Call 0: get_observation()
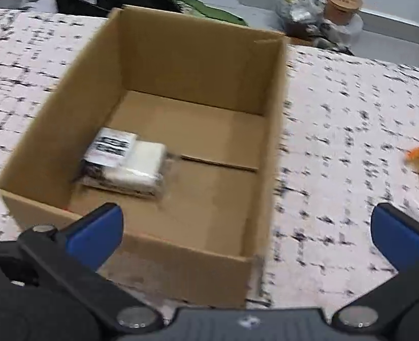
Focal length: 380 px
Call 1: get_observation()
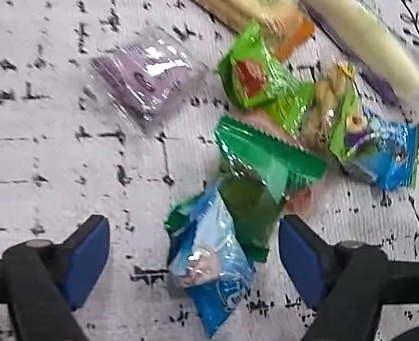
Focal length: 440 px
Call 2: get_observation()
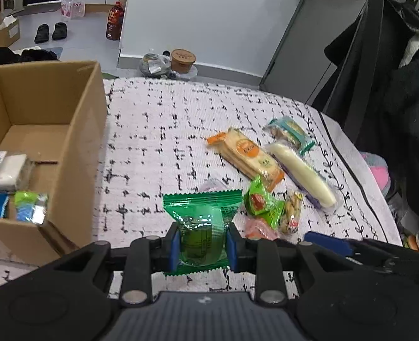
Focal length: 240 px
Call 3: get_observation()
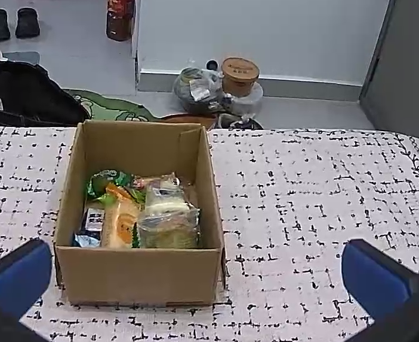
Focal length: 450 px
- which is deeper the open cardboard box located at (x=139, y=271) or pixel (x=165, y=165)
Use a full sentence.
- From the camera's viewpoint, the farther of the open cardboard box located at (x=139, y=271) and pixel (x=165, y=165) is pixel (x=165, y=165).
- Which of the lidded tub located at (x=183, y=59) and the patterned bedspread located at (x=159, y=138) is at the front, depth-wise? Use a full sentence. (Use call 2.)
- Out of the lidded tub located at (x=183, y=59) and the patterned bedspread located at (x=159, y=138), closest to the camera is the patterned bedspread.
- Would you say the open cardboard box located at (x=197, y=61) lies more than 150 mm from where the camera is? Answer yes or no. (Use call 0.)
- Yes
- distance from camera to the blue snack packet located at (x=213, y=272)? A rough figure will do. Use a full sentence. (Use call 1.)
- As far as I can tell, the blue snack packet located at (x=213, y=272) is 161 mm from the camera.
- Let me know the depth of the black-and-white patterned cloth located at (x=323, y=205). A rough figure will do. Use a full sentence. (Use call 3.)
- The depth of the black-and-white patterned cloth located at (x=323, y=205) is 587 mm.
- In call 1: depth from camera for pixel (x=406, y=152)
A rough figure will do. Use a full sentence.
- Pixel (x=406, y=152) is at a depth of 221 mm.
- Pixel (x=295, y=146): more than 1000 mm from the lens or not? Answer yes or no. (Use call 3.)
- No
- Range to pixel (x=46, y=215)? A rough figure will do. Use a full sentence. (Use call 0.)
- The scene depth at pixel (x=46, y=215) is 192 mm.
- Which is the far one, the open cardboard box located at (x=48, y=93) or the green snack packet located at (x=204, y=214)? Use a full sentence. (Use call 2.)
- Of the pair the open cardboard box located at (x=48, y=93) and the green snack packet located at (x=204, y=214), the one farther out is the open cardboard box.
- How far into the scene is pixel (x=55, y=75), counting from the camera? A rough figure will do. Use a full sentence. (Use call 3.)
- Pixel (x=55, y=75) sits 1646 mm from the camera.
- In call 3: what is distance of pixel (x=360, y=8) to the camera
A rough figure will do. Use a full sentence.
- The camera sees pixel (x=360, y=8) at a depth of 1548 mm.
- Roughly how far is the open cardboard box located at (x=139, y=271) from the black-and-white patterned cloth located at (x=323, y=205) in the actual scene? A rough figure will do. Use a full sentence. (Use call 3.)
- The open cardboard box located at (x=139, y=271) and the black-and-white patterned cloth located at (x=323, y=205) are 292 mm apart.
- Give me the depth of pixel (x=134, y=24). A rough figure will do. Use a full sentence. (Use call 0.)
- Pixel (x=134, y=24) appears at a camera distance of 315 mm.
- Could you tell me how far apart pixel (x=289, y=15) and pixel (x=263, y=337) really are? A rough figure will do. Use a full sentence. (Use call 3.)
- The real-world distance between pixel (x=289, y=15) and pixel (x=263, y=337) is approximately 1352 mm.
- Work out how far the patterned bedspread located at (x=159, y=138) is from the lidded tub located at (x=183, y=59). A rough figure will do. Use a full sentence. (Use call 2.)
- The lidded tub located at (x=183, y=59) lies at a distance from the patterned bedspread located at (x=159, y=138) of about 983 mm.
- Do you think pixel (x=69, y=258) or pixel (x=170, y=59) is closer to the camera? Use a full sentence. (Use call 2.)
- Of pixel (x=170, y=59) and pixel (x=69, y=258), the one nearer the lens is pixel (x=69, y=258).
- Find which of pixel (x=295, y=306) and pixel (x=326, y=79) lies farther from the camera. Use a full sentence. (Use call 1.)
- From the camera's viewpoint, the farther of pixel (x=295, y=306) and pixel (x=326, y=79) is pixel (x=326, y=79).
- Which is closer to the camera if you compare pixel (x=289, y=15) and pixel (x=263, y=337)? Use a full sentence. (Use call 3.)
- Checking pixel (x=289, y=15) against pixel (x=263, y=337), the one with less depth is pixel (x=263, y=337).
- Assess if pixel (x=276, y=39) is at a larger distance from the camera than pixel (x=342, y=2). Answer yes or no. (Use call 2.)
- Yes
